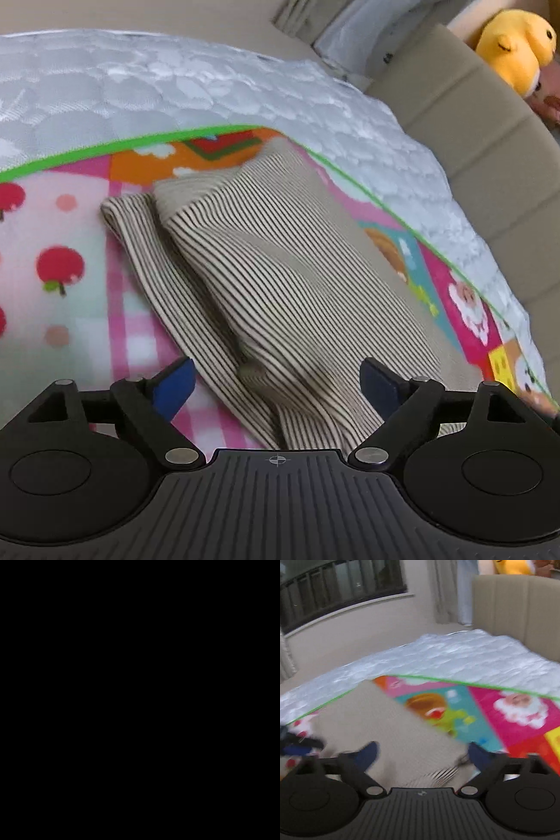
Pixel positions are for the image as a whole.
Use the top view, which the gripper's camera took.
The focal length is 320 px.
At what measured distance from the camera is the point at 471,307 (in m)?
0.426

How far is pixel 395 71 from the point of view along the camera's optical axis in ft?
2.382

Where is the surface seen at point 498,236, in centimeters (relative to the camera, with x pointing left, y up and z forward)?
(-53.9, 10.8, 66.3)

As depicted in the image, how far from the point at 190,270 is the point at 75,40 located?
365 mm

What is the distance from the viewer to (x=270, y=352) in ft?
0.474

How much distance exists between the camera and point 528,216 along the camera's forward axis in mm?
596

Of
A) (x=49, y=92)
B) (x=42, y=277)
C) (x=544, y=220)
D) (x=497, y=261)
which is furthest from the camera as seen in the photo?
(x=497, y=261)

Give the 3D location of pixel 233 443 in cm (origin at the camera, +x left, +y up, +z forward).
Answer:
(2.7, -9.4, 16.7)

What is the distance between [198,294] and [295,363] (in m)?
0.073

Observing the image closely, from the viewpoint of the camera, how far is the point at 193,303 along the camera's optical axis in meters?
0.180

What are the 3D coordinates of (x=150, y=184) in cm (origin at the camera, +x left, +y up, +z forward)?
(9.6, 7.1, 22.0)

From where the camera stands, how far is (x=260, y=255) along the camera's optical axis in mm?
165

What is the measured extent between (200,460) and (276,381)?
86mm

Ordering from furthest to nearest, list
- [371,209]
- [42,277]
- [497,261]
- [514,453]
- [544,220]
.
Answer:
[497,261] > [544,220] > [371,209] > [42,277] > [514,453]

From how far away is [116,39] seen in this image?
0.981 ft

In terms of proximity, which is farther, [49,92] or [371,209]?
[371,209]

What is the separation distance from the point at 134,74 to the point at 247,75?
18.6 centimetres

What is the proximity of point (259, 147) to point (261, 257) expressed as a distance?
0.193m

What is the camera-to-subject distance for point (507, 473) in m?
0.045

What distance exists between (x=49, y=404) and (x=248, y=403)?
11.8 centimetres

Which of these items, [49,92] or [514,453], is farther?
[49,92]

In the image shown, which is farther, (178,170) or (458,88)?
(458,88)

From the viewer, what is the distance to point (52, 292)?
14.4 cm
